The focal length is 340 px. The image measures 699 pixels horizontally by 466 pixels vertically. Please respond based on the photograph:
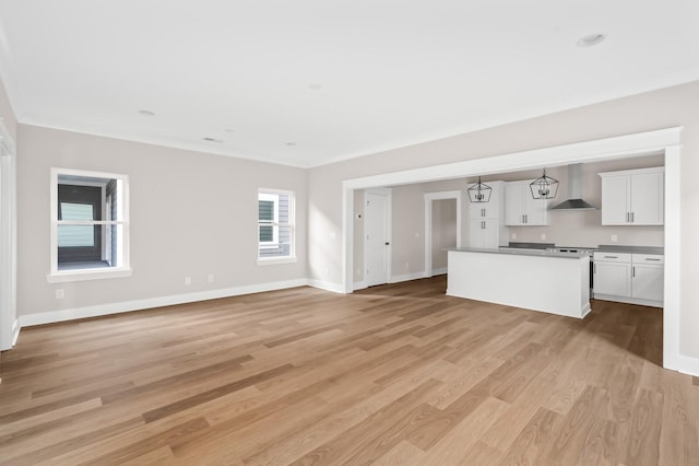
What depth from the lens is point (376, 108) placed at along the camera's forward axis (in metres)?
4.00

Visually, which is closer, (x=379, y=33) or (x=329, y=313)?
(x=379, y=33)

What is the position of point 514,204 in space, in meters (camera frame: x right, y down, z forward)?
(3.66, -0.64, 7.51)

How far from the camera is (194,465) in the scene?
1.85 meters

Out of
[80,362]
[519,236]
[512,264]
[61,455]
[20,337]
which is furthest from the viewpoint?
[519,236]

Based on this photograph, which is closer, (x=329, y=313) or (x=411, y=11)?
(x=411, y=11)

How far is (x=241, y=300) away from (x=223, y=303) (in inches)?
13.1

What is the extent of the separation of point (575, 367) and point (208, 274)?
5389 millimetres

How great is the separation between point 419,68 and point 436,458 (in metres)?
2.93

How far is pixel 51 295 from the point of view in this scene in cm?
452

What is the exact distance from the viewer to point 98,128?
474 centimetres

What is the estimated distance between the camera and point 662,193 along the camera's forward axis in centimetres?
555

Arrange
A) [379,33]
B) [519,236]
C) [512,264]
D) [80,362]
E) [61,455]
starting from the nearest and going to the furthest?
[61,455], [379,33], [80,362], [512,264], [519,236]

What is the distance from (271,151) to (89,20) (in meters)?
3.93

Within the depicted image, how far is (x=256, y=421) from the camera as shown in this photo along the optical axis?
90.4 inches

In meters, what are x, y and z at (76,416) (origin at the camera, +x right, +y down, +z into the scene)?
(-1.88, 1.26, 2.34)

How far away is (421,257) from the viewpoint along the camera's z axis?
8680 millimetres

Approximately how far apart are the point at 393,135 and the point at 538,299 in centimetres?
336

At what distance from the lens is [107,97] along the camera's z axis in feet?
12.1

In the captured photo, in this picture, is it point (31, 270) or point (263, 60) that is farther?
point (31, 270)

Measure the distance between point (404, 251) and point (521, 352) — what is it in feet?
15.7

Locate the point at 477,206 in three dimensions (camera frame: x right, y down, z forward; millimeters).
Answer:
(3011, -628, 7957)

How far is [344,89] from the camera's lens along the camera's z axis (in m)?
3.43
